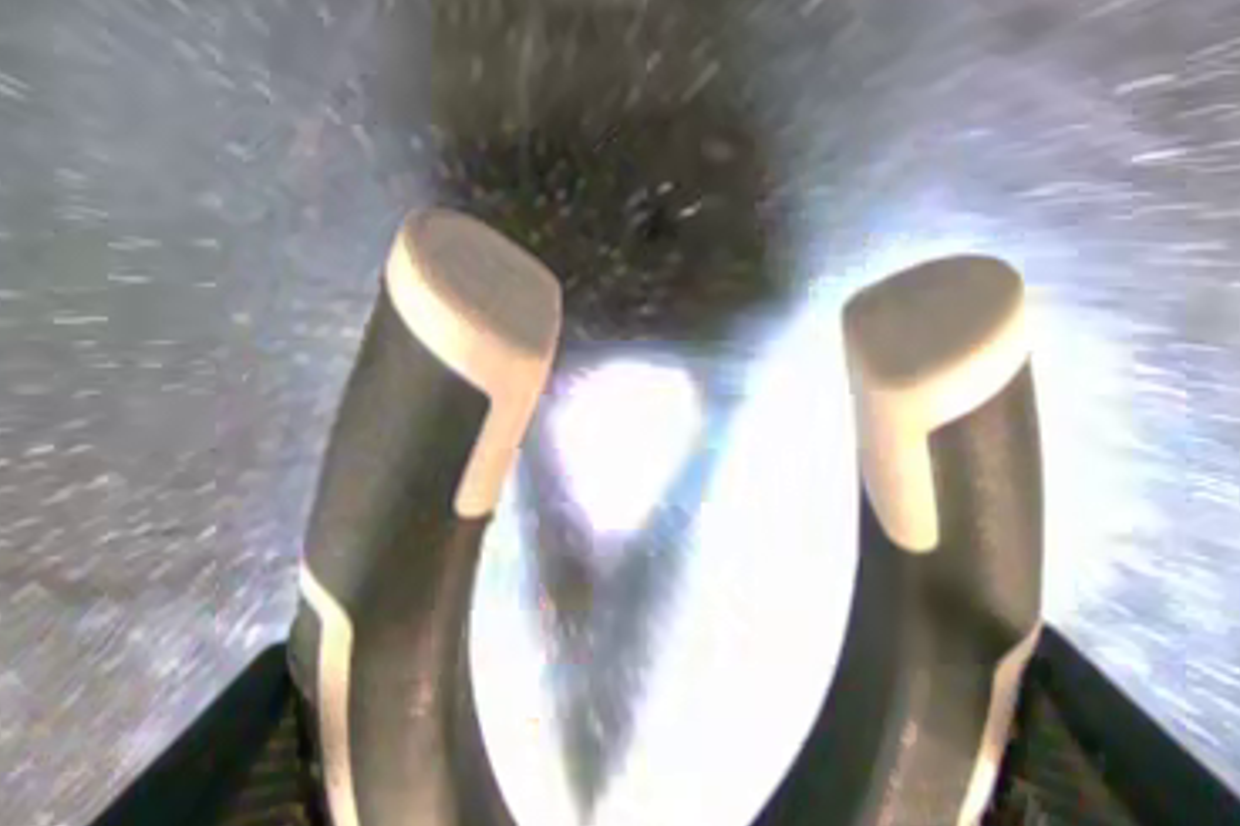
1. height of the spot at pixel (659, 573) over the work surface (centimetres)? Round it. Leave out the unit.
0
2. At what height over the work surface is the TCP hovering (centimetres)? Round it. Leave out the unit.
4
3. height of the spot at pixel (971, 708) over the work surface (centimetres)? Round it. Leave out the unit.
5
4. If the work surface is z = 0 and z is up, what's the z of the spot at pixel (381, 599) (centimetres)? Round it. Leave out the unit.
5
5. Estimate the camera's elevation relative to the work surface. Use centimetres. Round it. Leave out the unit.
12
